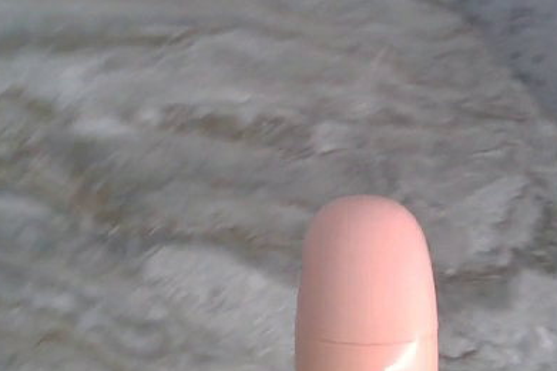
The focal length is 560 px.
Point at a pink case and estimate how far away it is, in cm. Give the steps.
Position in the image: (368, 331)
Endpoints: (295, 348), (438, 348)
Size in the image = 438 - 295 = 143 px
True size ≈ 1.9 cm
Distance = focal length × true size / size in the image = 560 × 1.9 / 143 = 7.4 cm
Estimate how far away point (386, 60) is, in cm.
56.8
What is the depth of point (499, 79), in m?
0.678
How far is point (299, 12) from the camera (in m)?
0.538
